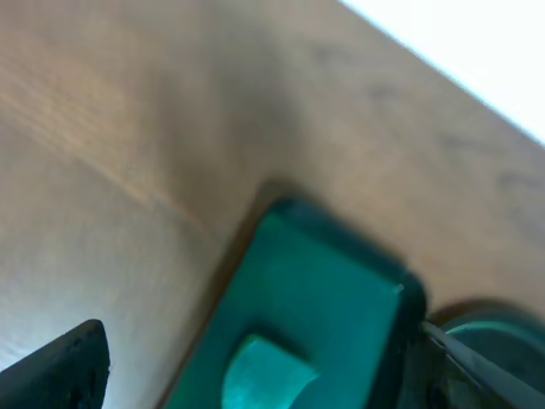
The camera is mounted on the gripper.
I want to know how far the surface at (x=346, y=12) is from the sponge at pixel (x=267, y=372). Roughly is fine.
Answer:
43 centimeters
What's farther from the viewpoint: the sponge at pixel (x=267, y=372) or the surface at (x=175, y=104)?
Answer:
the surface at (x=175, y=104)
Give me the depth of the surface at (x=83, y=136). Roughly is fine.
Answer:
34 centimeters
